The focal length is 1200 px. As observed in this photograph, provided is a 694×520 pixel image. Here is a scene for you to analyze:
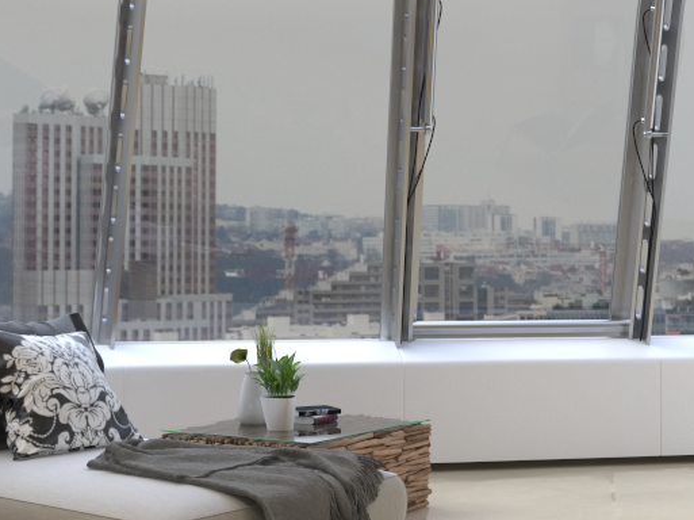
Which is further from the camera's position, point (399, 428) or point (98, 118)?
point (98, 118)

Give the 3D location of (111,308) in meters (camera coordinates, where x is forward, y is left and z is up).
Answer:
(6.88, 1.31, -0.27)

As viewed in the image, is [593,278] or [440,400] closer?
[440,400]

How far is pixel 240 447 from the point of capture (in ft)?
14.5

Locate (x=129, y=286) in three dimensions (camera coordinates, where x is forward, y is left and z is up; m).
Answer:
(7.10, 1.26, -0.15)

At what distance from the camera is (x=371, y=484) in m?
4.21

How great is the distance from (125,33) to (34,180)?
94cm

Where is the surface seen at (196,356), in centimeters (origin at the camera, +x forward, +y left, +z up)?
(683, 84, -54)

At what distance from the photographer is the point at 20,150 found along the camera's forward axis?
6.55 m

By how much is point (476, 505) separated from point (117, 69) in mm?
3061

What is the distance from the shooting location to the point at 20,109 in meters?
6.48

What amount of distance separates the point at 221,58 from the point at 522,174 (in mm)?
1899

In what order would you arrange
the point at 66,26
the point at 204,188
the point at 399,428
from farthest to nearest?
the point at 204,188 → the point at 66,26 → the point at 399,428

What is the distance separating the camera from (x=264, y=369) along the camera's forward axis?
5555 mm

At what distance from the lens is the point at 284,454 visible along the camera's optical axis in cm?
430

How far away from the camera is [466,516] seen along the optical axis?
18.4ft

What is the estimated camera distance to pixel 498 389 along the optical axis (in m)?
6.90

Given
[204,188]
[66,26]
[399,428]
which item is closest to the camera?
[399,428]

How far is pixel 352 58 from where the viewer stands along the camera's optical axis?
687cm

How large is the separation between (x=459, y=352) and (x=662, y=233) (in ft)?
5.02

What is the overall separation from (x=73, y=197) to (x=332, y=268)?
1531 millimetres

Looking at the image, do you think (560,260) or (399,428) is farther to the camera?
(560,260)

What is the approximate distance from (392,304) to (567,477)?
4.79 ft
